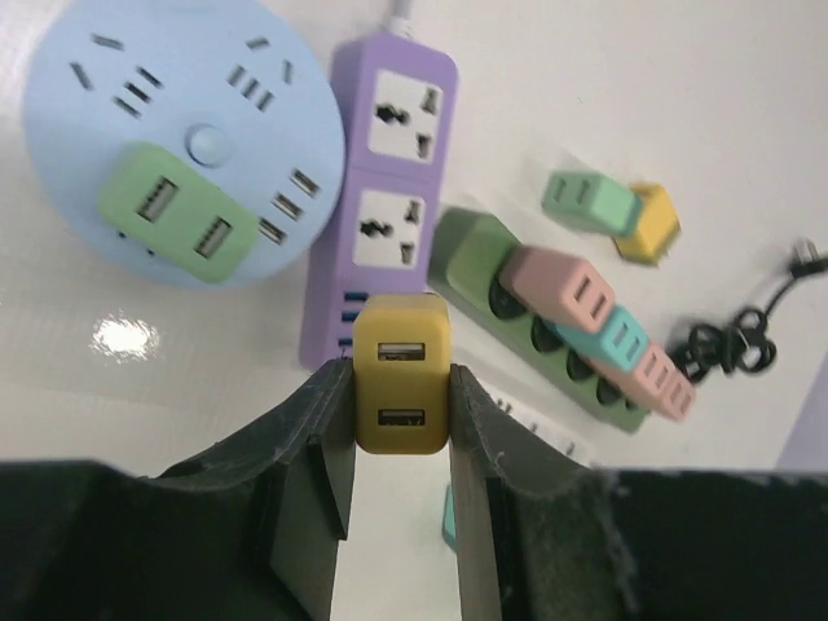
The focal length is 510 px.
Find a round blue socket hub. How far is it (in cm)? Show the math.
Pixel: (211, 80)
Edges: (29, 144), (343, 144)
Size in pixels = 343 - 29 = 314 px
Physical size ≈ 10.6 cm
Distance = focal length * physical size / size in pixels = 510 * 10.6 / 314 = 17.2 cm
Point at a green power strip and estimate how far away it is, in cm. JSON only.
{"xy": [472, 242], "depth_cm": 26.1}
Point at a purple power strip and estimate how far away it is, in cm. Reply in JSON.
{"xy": [395, 84], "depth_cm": 21.3}
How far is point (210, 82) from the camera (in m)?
0.18
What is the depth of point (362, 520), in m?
0.31
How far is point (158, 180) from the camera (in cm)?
13.8
